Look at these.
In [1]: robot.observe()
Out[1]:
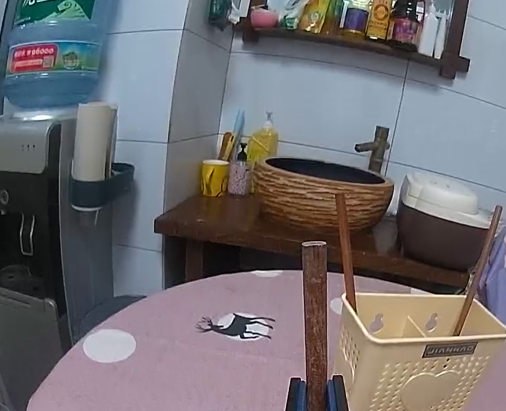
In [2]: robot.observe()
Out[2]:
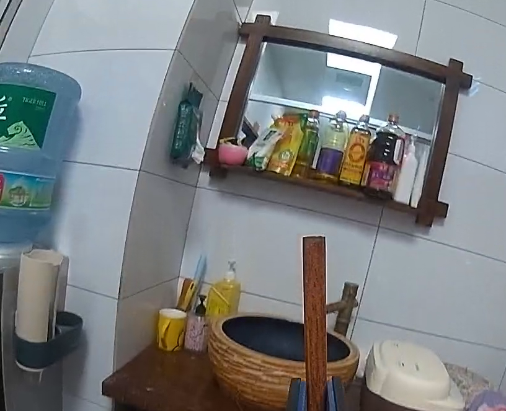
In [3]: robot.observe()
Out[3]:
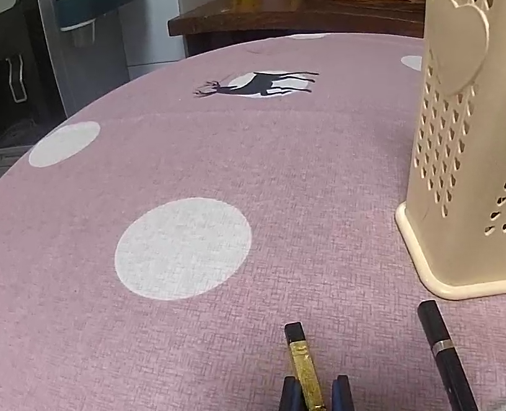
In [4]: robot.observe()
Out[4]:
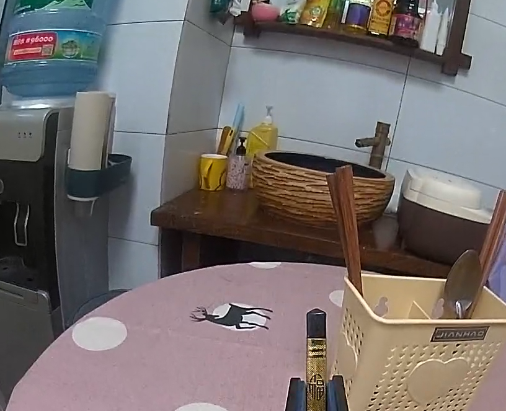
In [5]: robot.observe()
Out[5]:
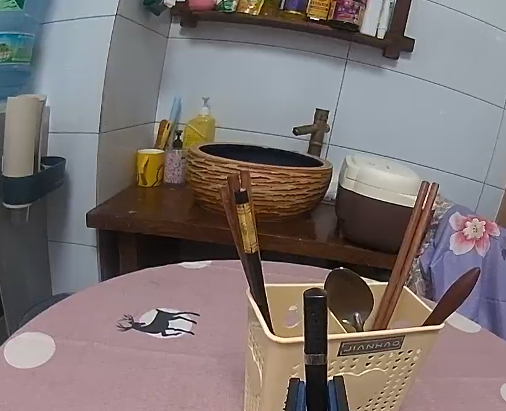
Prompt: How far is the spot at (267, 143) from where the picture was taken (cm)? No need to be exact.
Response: about 125 cm

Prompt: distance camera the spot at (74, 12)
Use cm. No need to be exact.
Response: about 80 cm

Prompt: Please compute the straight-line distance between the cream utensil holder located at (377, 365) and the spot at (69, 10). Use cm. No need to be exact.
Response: about 101 cm

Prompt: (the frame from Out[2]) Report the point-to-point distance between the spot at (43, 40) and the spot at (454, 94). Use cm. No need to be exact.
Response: about 126 cm

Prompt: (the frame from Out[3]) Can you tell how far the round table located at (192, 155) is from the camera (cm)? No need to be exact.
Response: about 25 cm

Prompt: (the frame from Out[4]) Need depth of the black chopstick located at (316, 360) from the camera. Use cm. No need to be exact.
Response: about 12 cm

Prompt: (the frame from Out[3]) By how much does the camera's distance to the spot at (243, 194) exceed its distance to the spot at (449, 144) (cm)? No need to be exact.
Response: about 9 cm

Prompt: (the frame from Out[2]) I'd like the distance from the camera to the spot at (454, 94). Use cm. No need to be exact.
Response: about 108 cm

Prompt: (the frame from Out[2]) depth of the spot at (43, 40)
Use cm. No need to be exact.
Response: about 93 cm

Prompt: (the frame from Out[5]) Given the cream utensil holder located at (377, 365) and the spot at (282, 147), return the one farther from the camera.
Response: the spot at (282, 147)

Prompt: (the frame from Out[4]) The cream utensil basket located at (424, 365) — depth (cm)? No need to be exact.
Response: about 23 cm

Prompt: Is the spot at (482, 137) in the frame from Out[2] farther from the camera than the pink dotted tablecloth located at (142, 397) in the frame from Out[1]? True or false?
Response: true

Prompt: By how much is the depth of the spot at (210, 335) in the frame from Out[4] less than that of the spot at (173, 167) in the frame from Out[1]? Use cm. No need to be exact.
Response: 57 cm

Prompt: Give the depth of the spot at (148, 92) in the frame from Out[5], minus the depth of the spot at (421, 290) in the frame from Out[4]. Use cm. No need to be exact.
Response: 84 cm

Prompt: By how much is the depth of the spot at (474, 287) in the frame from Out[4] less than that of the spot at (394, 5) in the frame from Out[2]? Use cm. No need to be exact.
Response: 88 cm

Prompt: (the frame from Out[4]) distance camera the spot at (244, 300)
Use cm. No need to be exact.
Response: about 53 cm

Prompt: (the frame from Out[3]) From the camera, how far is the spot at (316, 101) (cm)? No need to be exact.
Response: about 30 cm

